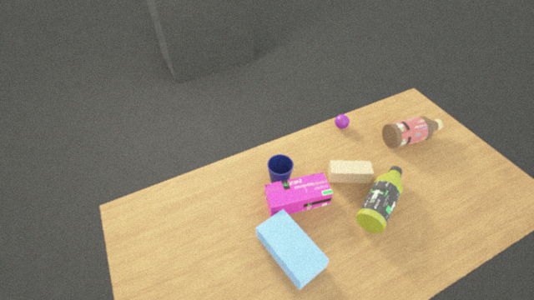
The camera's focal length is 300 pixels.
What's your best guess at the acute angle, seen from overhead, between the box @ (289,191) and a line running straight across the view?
15 deg.

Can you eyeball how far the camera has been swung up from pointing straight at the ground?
41 deg.

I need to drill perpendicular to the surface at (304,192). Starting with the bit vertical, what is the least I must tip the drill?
0 deg.

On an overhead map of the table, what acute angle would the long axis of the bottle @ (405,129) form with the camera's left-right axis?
17 deg.

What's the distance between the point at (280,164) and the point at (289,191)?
4 inches.

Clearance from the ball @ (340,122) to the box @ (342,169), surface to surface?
6 inches.

